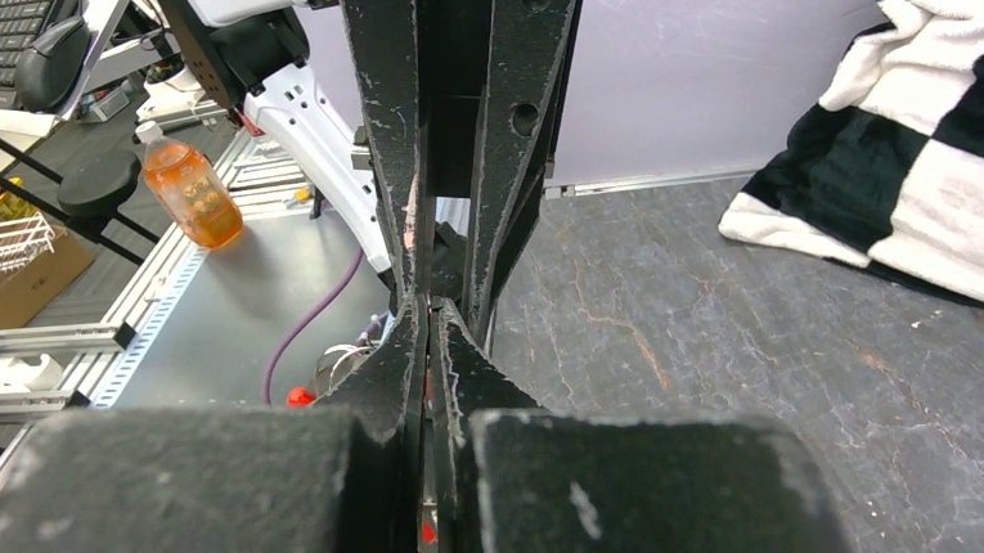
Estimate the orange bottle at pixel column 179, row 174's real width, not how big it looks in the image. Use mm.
85 mm wide.
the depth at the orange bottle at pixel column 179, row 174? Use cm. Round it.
77 cm from the camera.
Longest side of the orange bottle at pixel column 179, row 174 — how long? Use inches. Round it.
close to 8 in
